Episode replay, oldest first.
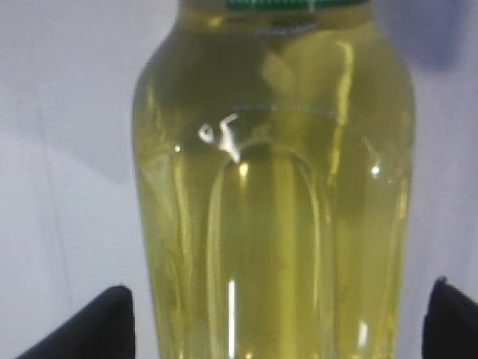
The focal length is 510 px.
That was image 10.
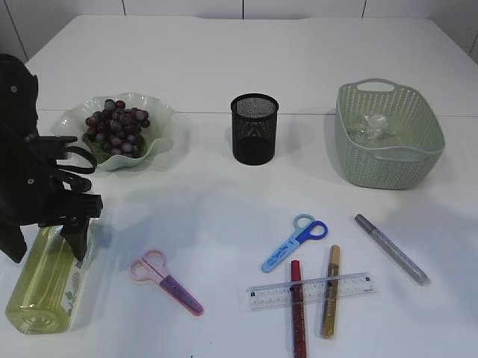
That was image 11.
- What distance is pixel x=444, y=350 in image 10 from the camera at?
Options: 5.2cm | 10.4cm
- 10.4cm
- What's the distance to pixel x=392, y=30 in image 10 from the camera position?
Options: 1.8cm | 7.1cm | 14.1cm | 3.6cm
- 14.1cm
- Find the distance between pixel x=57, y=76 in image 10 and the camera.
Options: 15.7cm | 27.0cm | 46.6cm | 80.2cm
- 15.7cm
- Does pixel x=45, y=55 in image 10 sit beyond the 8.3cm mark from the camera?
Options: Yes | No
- Yes
